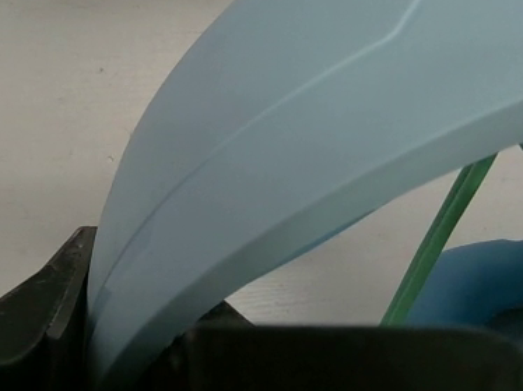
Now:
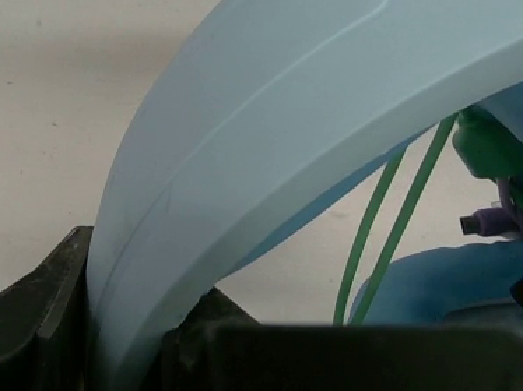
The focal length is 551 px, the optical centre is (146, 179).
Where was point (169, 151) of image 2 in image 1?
moved
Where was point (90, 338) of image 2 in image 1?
on the gripper
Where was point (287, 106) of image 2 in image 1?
moved
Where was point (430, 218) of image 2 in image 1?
hidden
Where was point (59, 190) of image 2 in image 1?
out of view
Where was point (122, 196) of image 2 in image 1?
moved
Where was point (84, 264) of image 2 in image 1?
on the gripper
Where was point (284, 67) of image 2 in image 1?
moved
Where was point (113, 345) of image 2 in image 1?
on the gripper
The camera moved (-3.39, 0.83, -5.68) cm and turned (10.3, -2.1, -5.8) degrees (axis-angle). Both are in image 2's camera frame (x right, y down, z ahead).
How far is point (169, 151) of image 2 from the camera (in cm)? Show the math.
Match in image 1: it moved, so can't triangulate
Depth ≈ 8.2 cm
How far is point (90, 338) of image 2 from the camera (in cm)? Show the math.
Match in image 1: it moves with the camera, so can't triangulate
Depth ≈ 9.6 cm
